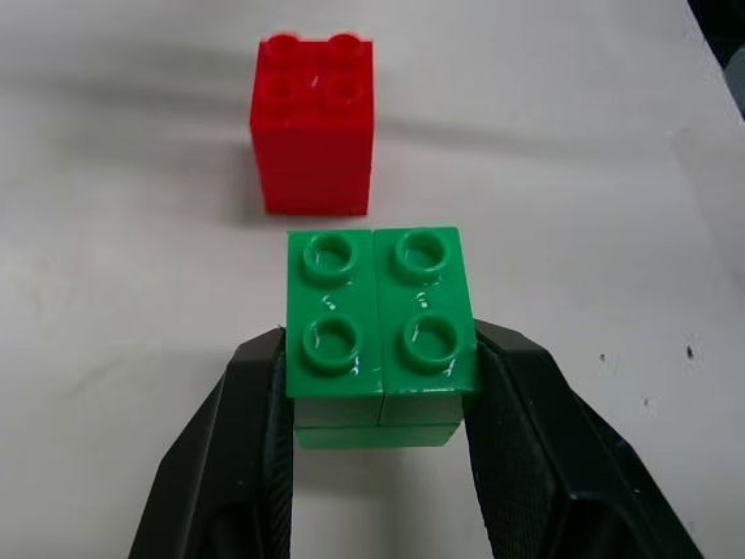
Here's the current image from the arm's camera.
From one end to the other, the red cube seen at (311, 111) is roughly 0.046 meters.
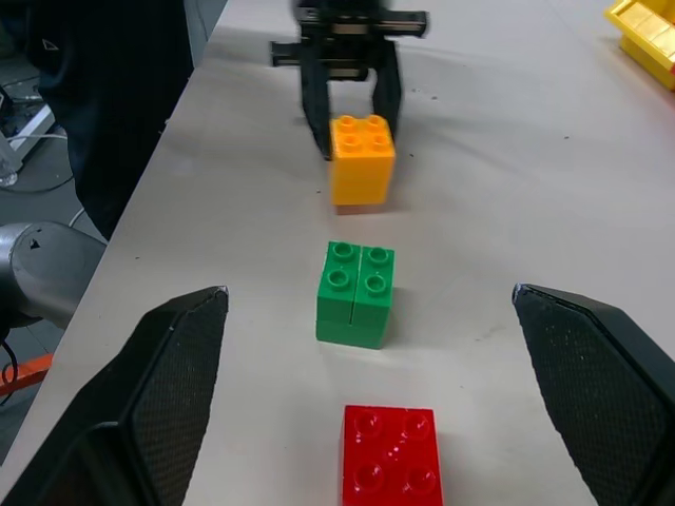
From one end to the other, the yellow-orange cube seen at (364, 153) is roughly 0.046 meters.
